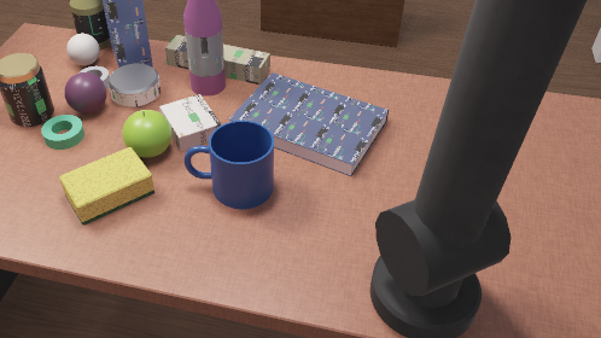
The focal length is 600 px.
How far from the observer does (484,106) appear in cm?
48.6

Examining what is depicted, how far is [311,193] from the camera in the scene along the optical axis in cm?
85.6

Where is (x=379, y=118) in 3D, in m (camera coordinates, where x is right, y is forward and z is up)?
(0.121, 0.942, 0.078)

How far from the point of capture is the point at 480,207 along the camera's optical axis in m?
0.571

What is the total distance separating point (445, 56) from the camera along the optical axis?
7.655 feet

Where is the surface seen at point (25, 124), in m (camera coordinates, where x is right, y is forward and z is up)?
(-0.436, 0.923, 0.070)

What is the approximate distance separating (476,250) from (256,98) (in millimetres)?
467

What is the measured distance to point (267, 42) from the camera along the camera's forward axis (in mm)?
2363

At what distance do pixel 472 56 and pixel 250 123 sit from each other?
41.1cm

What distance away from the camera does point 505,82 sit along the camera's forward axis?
46.5 centimetres

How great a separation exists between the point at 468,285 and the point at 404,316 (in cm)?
9.0

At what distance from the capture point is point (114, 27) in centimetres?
98.0

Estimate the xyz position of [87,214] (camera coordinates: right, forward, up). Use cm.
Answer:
(-28.4, 78.6, -6.0)

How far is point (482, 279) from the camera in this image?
76.6cm

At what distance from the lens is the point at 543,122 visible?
3.243ft

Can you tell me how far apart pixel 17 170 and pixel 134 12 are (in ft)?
1.051
